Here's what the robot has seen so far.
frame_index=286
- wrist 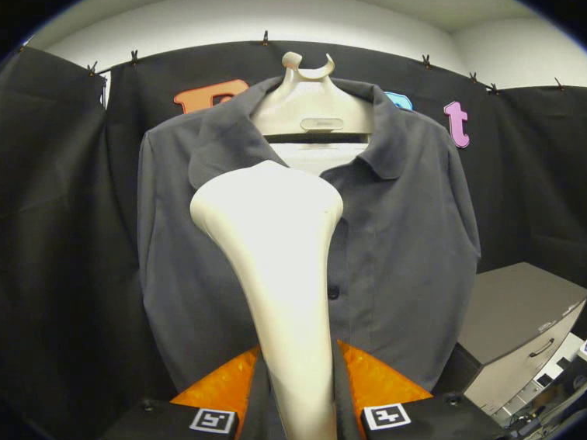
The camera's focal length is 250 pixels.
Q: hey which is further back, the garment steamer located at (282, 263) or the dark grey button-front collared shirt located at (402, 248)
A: The dark grey button-front collared shirt.
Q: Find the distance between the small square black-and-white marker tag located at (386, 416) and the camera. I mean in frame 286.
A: Approximately 5.3 centimeters.
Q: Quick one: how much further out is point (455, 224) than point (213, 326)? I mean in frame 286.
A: Approximately 8.3 centimeters.
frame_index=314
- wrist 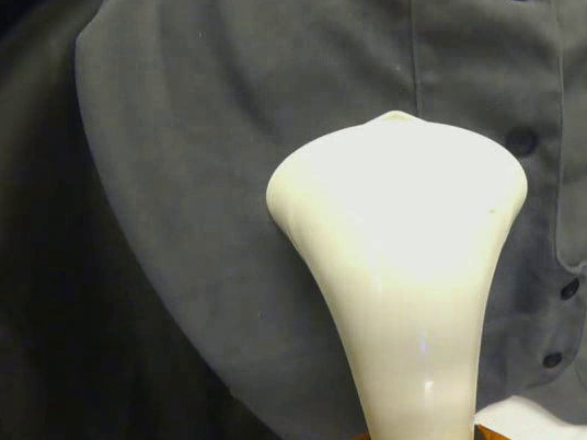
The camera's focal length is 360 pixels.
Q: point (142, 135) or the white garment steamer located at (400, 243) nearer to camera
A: The white garment steamer located at (400, 243).
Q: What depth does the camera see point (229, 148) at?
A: Approximately 15.5 centimeters.
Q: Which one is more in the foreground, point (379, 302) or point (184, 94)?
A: Point (379, 302).
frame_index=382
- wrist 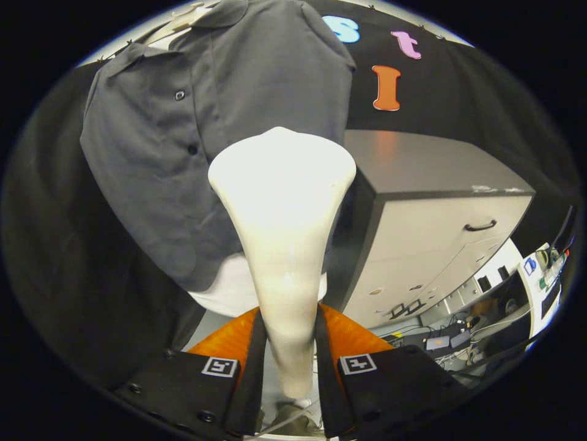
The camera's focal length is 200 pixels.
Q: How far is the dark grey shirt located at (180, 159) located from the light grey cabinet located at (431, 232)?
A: Approximately 42.2 centimeters.
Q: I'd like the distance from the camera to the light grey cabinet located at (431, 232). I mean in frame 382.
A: Approximately 28.5 centimeters.
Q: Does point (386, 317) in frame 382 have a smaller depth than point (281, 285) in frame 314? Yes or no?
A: No.
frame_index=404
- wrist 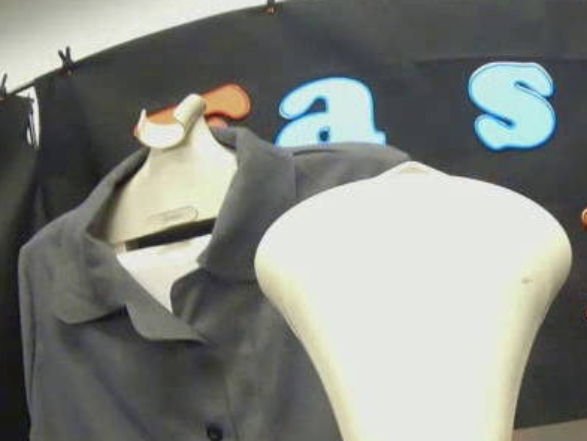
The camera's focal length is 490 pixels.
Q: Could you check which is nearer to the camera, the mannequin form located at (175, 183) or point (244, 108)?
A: The mannequin form located at (175, 183).
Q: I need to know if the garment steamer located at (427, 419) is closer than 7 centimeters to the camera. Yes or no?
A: No.
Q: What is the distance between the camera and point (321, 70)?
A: Approximately 118.6 centimeters.
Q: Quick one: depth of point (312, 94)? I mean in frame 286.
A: Approximately 27.4 centimeters.
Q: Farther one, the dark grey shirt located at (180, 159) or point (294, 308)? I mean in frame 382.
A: The dark grey shirt located at (180, 159).
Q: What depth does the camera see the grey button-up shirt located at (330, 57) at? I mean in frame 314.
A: Approximately 13.0 centimeters.
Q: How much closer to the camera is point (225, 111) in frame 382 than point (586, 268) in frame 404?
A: 81.9 centimeters.
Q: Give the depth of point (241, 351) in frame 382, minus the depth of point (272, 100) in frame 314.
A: -6.4 centimeters.
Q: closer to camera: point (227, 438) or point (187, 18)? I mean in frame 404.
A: Point (227, 438).
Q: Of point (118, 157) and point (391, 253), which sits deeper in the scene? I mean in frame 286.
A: Point (118, 157).
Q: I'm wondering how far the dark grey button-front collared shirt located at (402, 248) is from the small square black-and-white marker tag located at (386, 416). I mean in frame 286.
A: Approximately 28.1 centimeters.
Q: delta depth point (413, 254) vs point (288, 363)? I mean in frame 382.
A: Approximately 23.1 centimeters.
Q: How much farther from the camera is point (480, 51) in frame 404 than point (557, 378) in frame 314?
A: 95.0 centimeters.
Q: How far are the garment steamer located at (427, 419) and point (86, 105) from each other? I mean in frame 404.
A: Approximately 141.5 centimeters.
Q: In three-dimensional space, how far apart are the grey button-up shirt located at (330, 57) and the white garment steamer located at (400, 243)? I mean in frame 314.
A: Approximately 9.0 centimeters.
